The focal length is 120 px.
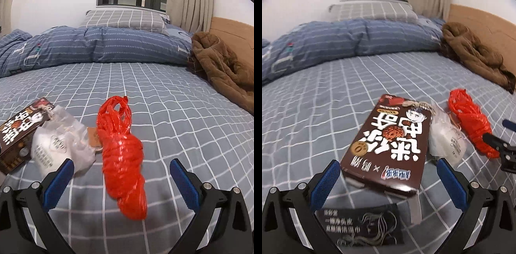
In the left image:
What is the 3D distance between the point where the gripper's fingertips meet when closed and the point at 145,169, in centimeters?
6.2

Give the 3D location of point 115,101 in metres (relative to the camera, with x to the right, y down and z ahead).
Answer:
(-0.017, -0.039, 0.180)

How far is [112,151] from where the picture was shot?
0.136 m

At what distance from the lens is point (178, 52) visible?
0.594 meters

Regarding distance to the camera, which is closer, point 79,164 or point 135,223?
point 135,223

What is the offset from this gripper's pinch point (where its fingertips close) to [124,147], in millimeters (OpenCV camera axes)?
(0, -14, 8)

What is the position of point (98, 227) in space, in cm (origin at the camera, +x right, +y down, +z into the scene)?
(-3.3, 12.3, 10.6)

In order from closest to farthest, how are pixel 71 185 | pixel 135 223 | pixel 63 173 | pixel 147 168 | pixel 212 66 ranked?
pixel 63 173, pixel 135 223, pixel 71 185, pixel 147 168, pixel 212 66

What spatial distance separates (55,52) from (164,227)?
791mm

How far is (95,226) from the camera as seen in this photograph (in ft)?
0.351

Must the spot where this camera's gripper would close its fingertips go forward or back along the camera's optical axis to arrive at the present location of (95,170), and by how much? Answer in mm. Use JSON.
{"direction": "forward", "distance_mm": 35}

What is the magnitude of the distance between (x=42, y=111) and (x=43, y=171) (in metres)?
0.106

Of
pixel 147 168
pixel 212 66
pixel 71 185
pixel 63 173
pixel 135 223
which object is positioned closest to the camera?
pixel 63 173

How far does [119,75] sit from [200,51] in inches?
19.50

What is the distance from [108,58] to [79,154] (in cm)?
58.1

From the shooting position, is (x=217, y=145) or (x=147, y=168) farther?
(x=217, y=145)

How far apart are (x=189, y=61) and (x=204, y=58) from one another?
135 millimetres

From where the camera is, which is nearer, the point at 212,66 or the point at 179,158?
the point at 179,158

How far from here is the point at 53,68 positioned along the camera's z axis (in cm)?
53.0

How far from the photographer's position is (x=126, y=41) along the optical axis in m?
0.519

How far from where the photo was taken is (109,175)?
129 millimetres

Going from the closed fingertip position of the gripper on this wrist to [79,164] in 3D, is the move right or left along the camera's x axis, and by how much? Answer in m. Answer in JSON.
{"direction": "left", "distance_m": 0.063}

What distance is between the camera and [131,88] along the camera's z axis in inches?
14.20

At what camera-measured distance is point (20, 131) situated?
135 mm

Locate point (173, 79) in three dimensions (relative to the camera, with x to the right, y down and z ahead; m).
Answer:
(0.206, -0.211, 0.477)

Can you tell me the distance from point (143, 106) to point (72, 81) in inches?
11.65

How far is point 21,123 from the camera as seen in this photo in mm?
147
